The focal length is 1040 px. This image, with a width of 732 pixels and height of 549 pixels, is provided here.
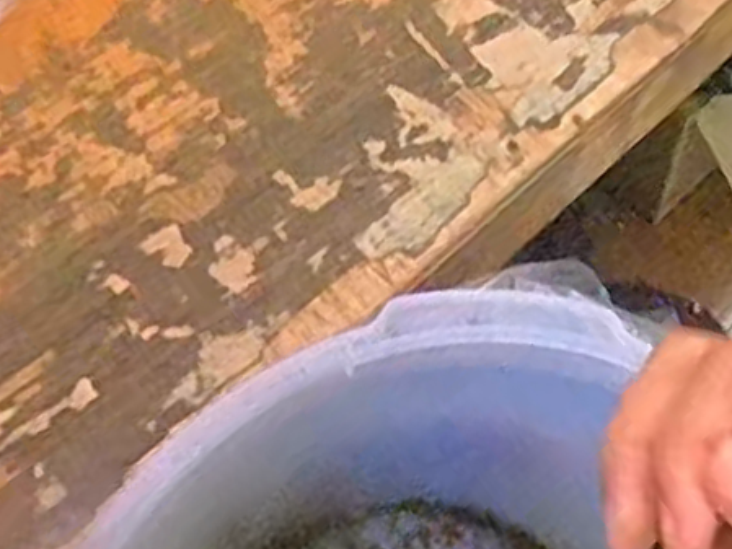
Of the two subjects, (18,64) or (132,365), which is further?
(18,64)

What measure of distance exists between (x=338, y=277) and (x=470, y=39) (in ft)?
0.400

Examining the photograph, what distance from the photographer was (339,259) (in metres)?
0.379

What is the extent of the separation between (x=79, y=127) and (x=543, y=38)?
189 millimetres

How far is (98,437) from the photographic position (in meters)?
0.353

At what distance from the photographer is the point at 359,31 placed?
430 mm

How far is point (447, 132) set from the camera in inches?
15.85

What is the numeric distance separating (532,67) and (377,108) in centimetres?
6.6

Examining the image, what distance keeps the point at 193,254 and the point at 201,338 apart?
1.29 inches

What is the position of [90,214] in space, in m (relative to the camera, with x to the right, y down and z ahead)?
(-0.099, -0.023, 0.392)

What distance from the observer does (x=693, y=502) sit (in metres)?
0.190

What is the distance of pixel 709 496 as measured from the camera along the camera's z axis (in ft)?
0.620

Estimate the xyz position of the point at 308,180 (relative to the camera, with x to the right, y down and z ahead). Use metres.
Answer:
(-0.021, -0.036, 0.395)

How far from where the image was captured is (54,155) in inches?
15.96

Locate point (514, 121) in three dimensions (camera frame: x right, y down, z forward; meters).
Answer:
(0.058, -0.060, 0.405)

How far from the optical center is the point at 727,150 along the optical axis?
966mm

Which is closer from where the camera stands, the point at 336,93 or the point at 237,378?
the point at 237,378

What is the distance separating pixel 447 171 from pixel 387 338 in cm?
9.7

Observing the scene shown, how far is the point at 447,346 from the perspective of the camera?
32.4 cm

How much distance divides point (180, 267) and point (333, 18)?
0.128m
